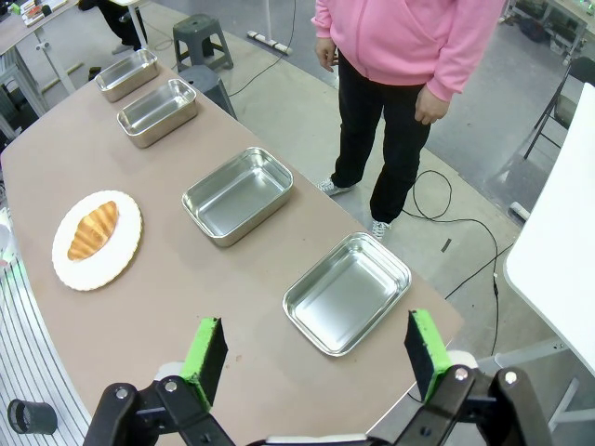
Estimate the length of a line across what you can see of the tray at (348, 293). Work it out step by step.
Real span ≈ 18.9 cm
Edge pixels: (304, 335), (389, 251)
Span in pixels = √((389 − 304)² + (335 − 251)²) = 120 px
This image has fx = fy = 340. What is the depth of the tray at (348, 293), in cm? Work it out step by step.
Depth = focal length × real span / span in pixels = 340 × 18.9 / 120 = 53.5 cm
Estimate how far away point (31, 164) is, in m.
0.719
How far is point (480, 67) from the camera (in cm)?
232.4
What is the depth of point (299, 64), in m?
2.325
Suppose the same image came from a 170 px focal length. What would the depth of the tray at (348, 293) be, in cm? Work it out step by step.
Depth = focal length × real span / span in pixels = 170 × 18.9 / 120 = 26.8 cm
